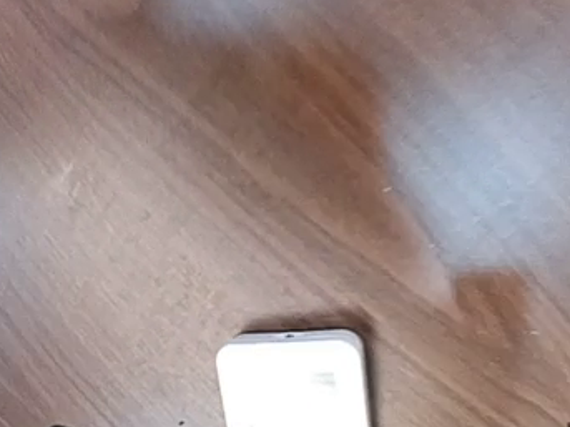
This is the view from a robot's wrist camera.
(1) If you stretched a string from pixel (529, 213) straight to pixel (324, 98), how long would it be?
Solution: Best guess: 3.4 inches.
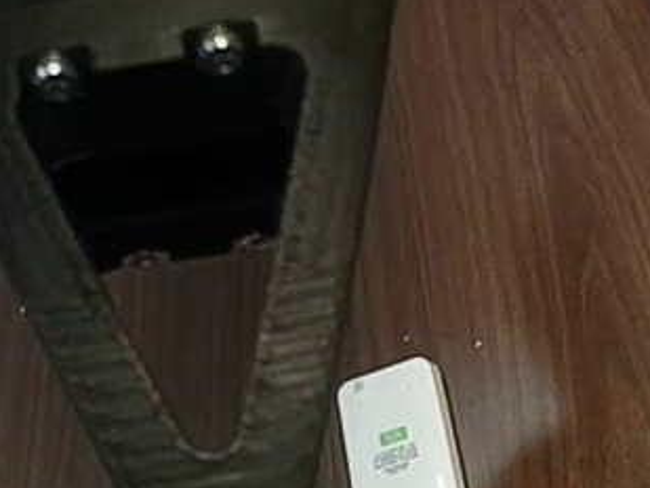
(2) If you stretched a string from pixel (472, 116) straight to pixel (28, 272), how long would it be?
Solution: Best guess: 15.0 inches.
